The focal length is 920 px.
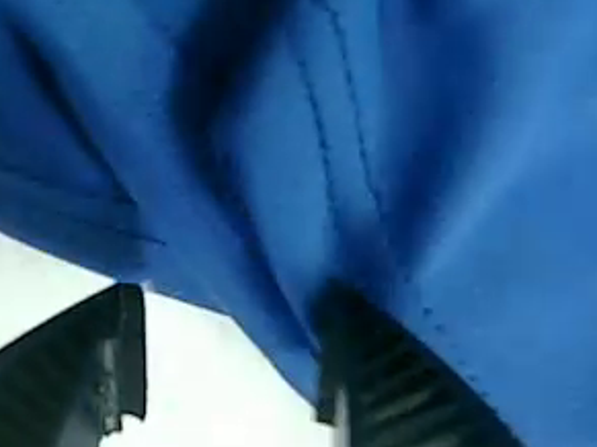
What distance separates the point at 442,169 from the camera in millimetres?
130

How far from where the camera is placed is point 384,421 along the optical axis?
0.103m

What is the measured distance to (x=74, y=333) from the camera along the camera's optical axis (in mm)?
118

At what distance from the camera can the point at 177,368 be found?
144mm

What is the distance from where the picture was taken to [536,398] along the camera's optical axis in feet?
0.480

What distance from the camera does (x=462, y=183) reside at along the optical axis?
13.0cm

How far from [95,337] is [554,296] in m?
0.068

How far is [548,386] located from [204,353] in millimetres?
52

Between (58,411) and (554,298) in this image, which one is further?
(554,298)

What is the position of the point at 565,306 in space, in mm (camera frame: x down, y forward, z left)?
(12, 143, -39)

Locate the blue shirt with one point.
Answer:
(507, 101)

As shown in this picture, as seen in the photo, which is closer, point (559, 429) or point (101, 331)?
point (101, 331)

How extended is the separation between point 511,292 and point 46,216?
6.8 cm

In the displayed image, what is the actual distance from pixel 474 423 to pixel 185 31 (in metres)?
0.059

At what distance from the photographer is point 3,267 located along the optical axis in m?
0.133

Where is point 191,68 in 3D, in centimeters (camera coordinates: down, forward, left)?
(-2.0, 12.0, 1.4)

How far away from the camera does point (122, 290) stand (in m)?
0.128
